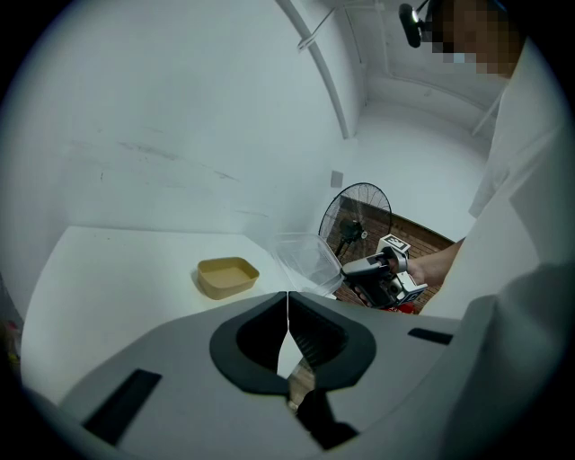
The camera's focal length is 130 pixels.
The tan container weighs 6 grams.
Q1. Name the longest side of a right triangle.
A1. The hypotenuse.

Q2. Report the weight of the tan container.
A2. The tan container weighs 6 grams.

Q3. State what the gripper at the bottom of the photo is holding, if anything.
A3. The gripper does not appear to be holding anything.

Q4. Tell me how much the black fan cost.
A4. Can't tell from the photo.

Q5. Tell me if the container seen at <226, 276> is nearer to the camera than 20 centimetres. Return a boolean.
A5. false

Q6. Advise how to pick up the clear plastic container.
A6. Grip its rim gently to avoid crushing it.

